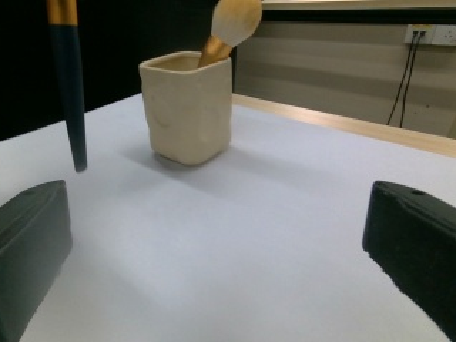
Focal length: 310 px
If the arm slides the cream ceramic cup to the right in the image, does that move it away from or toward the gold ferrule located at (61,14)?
Away from.
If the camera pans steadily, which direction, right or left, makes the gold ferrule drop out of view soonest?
Right.
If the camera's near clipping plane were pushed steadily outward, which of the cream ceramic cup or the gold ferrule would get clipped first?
The gold ferrule.
